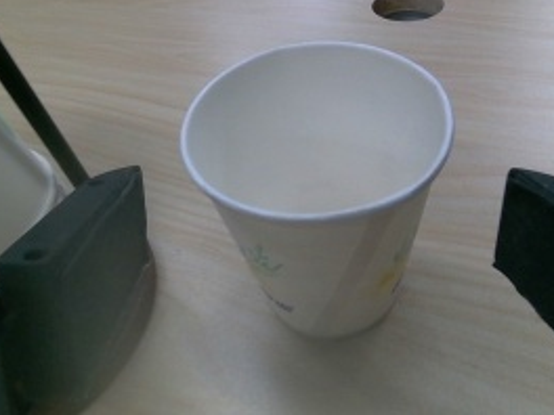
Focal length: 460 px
Hey, how wide's the white paper cup at column 320, row 124, in centimetres? Number only.
=> 6.6
what is distance of the white paper cup at column 320, row 124 to the camera
Measure in centimetres. Number only.
=> 15.7
